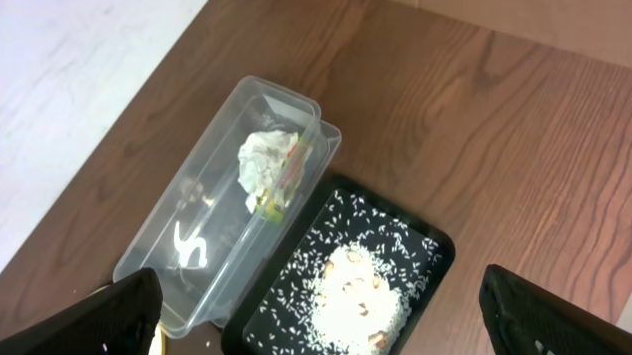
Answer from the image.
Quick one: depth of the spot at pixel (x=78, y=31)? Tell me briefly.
The estimated depth of the spot at pixel (x=78, y=31) from the camera is 50.5 cm.
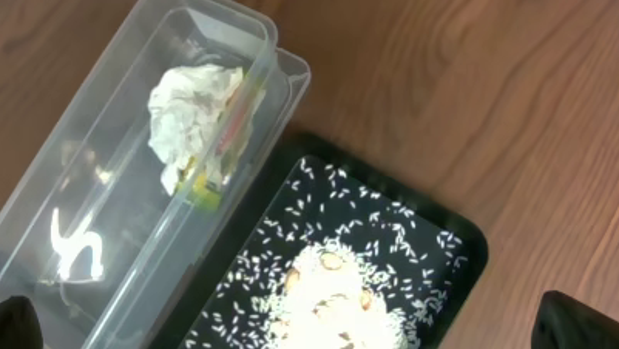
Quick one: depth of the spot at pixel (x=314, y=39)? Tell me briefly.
The estimated depth of the spot at pixel (x=314, y=39) from the camera is 48.7 cm.
